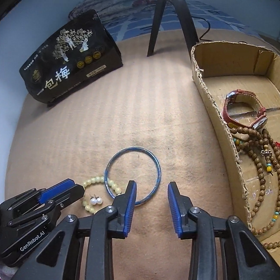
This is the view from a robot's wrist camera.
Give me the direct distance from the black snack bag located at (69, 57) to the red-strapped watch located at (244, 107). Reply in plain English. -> The red-strapped watch located at (244, 107) lies at a distance from the black snack bag located at (69, 57) of about 12.8in.
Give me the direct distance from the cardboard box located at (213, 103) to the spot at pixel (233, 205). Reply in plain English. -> The spot at pixel (233, 205) lies at a distance from the cardboard box located at (213, 103) of about 4.1in.
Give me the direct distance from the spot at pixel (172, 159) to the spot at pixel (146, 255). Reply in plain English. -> The spot at pixel (146, 255) lies at a distance from the spot at pixel (172, 159) of about 4.7in.
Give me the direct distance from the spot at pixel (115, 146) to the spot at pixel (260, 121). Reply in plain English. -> The spot at pixel (260, 121) lies at a distance from the spot at pixel (115, 146) of about 7.2in.
